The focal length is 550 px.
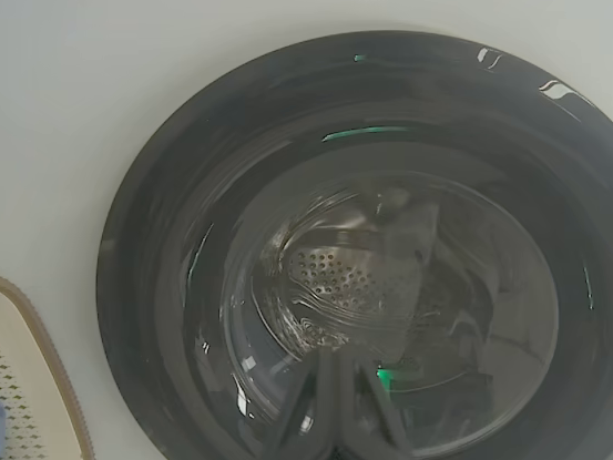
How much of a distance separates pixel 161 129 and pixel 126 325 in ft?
0.554

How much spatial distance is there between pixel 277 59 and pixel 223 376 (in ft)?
0.916

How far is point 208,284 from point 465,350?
0.776 feet

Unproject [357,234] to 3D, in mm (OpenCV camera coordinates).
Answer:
(44, 4, 469)

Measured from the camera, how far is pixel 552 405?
0.444 meters

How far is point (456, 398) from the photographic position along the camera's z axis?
19.75 inches

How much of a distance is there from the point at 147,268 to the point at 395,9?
0.261 metres

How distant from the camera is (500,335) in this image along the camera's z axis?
0.465m

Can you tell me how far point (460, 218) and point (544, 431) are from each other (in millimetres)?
203

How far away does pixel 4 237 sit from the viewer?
480 mm

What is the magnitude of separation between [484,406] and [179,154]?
34.3 cm

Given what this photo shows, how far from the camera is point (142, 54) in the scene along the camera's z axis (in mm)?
391

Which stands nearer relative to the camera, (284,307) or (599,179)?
(599,179)

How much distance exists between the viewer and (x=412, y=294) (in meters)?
0.485

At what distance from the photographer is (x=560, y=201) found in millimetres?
372

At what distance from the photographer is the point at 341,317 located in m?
0.512

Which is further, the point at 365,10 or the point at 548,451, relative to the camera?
the point at 548,451

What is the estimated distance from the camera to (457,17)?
0.350 m

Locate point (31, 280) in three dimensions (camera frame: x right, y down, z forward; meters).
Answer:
(-0.241, 0.046, 0.496)

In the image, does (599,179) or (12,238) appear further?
(12,238)

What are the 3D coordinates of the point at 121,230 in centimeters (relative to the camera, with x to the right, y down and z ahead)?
(-13.7, 0.1, 41.8)
